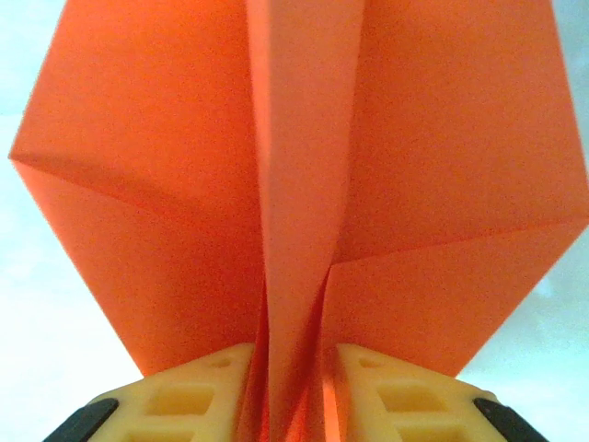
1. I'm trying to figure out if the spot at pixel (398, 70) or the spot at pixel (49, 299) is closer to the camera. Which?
The spot at pixel (398, 70)
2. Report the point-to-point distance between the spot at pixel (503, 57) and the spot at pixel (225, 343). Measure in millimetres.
90 mm
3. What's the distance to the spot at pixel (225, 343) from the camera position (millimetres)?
86 mm
